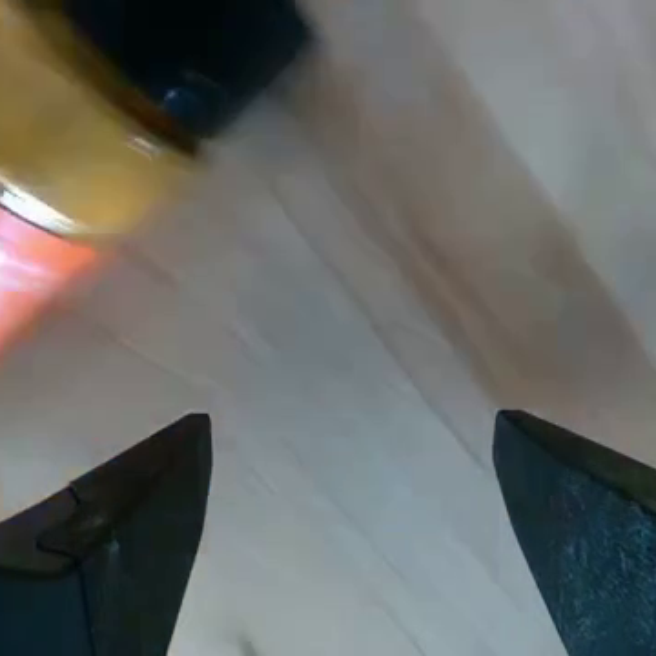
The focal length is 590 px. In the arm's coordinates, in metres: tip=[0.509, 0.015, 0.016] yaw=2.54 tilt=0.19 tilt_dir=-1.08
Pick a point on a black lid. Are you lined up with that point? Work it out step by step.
Black lid: at (199, 51)
Where the gripper would land: (360, 403)
Error right in the picture ≈ -0.024 m
Error up in the picture ≈ 0.066 m
Picture right, in the arm's axes = (cos(yaw), sin(yaw)) = (cos(2.54), sin(2.54)) = (-0.824, 0.566)
Picture up, in the arm's axes = (-sin(yaw), cos(yaw)) = (-0.566, -0.824)
Move = error right × picture right + error up × picture up = -0.024 × (-0.824, 0.566) + 0.066 × (-0.566, -0.824) = (-0.018, -0.068) m
Target = tip + move = (0.509, 0.015) + (-0.018, -0.068) = (0.491, -0.053) m
Distance to move = √((-0.018)² + (-0.068)²) = 0.070 m
Lined up (within 0.02 m)? 0.070 ≥ 0.02, so no
